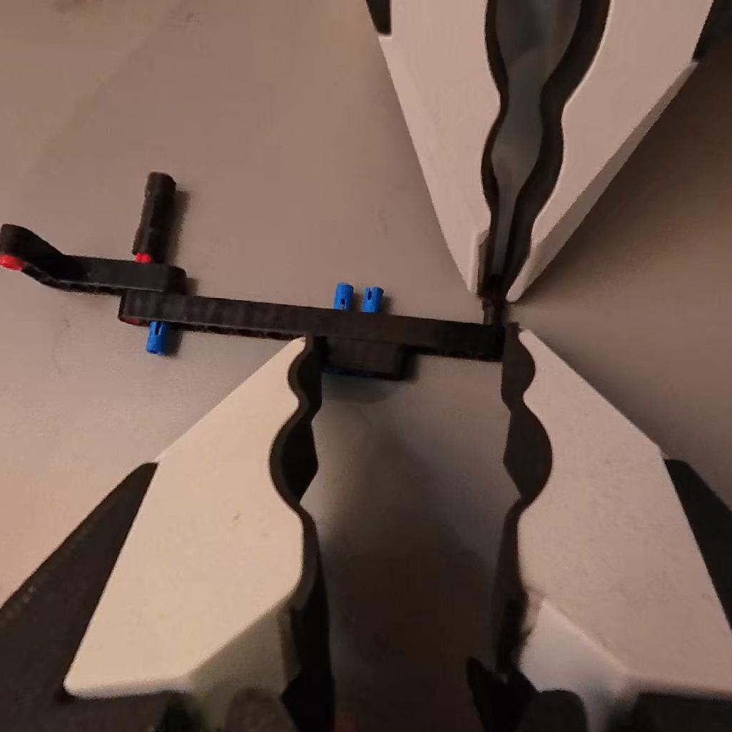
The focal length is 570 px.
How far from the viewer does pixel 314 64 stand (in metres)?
0.183

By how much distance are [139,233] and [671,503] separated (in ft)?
0.484

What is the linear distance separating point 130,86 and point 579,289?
0.149m

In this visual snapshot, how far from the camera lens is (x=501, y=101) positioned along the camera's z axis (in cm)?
11.5

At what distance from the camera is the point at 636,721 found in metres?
0.057

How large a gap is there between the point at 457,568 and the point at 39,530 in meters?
0.107

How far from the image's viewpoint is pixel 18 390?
0.164m

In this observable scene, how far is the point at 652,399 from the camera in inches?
5.59

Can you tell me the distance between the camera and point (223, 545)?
0.078 meters

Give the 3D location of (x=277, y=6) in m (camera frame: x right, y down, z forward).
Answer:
(-0.026, -0.112, 0.190)

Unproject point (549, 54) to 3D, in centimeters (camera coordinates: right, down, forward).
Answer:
(5.7, -9.3, 17.4)

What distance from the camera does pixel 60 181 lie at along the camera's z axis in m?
0.181

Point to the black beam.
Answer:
(319, 318)

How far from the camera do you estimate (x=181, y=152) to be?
0.589ft
